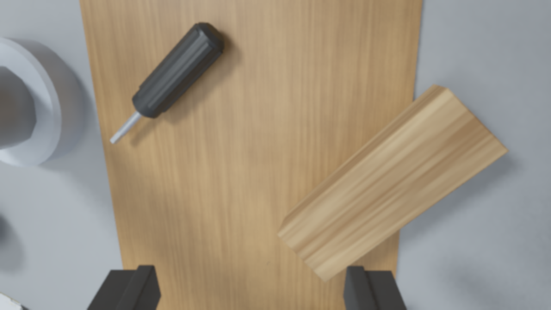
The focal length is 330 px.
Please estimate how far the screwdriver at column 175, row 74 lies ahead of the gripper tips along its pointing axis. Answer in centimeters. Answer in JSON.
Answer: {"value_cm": 10}
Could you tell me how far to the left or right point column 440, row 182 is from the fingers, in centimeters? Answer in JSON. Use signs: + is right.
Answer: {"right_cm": 9}
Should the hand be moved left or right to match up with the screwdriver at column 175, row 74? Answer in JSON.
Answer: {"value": "left"}
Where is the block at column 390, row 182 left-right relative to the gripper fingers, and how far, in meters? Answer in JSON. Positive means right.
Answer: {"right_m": 0.07}
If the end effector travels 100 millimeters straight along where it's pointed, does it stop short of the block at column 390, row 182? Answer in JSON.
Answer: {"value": false}
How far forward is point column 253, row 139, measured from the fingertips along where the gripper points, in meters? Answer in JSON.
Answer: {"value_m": 0.10}
